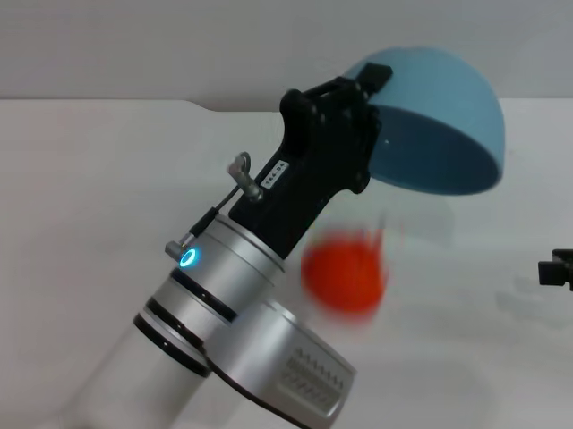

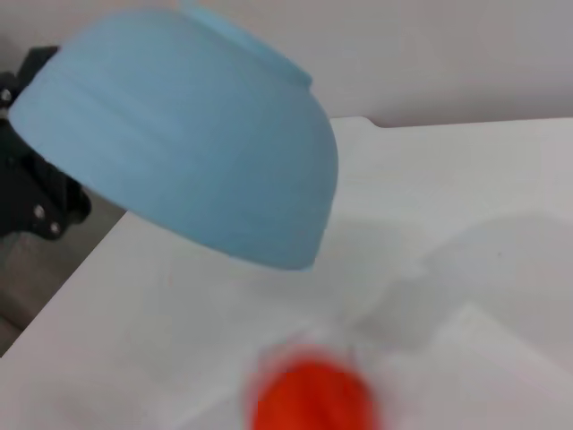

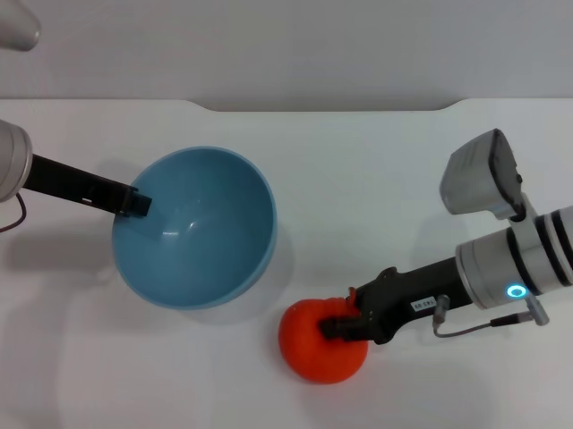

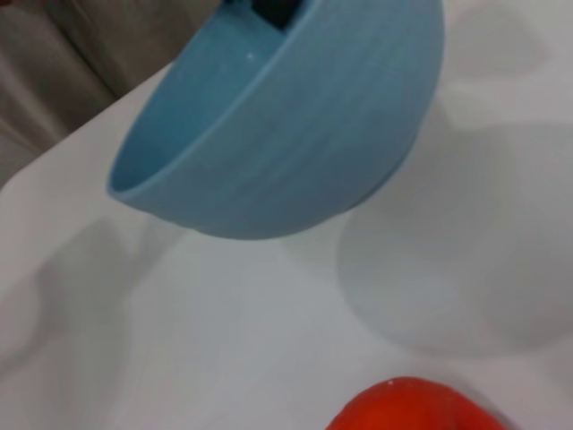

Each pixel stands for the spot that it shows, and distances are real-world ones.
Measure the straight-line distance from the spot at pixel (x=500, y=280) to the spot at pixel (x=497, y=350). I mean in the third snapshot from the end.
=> 2.2 inches
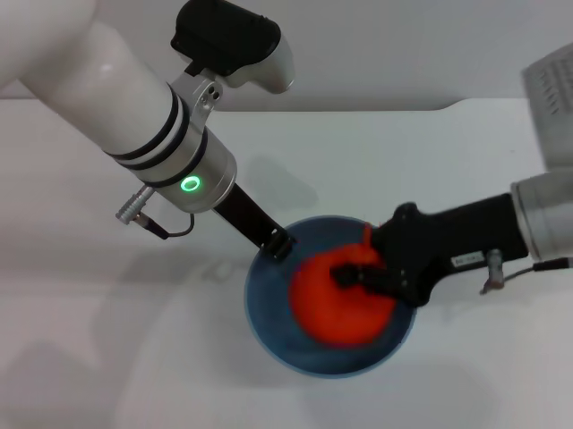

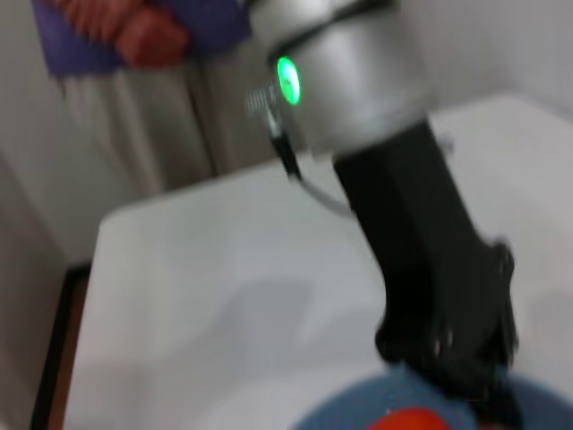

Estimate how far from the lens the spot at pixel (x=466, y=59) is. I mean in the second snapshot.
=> 20.3 inches
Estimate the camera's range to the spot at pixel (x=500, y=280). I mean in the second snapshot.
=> 14.8 inches
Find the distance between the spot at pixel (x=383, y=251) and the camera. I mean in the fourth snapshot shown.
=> 11.3 inches
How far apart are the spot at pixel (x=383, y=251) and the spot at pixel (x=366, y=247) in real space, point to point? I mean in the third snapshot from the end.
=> 0.4 inches
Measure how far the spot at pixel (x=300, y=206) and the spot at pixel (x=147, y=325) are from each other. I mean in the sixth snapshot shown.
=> 8.4 inches
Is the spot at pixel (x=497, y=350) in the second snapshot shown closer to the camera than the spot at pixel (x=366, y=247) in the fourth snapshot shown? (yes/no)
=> no
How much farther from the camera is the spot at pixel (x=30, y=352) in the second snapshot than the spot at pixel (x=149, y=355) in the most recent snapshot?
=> 9.8 inches
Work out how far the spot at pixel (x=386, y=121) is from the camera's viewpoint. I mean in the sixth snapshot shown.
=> 10.2 inches
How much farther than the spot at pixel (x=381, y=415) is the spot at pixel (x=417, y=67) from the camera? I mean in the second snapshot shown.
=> 7.8 inches
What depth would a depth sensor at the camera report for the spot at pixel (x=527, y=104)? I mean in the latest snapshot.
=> 27.0 inches
